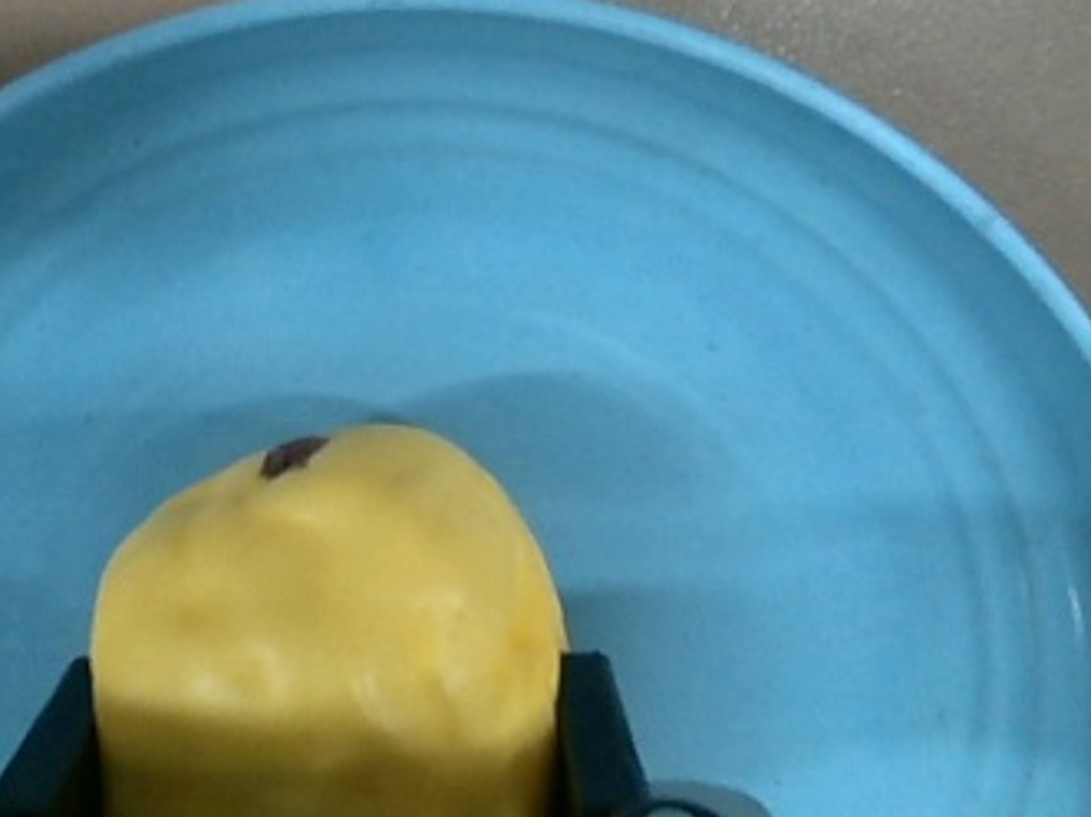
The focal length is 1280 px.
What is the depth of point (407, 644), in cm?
12.8
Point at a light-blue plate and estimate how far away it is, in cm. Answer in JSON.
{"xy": [845, 482], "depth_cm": 16.3}
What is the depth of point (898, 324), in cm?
15.5
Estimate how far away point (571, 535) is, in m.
0.169
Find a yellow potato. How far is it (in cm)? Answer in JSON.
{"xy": [331, 624], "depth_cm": 12.8}
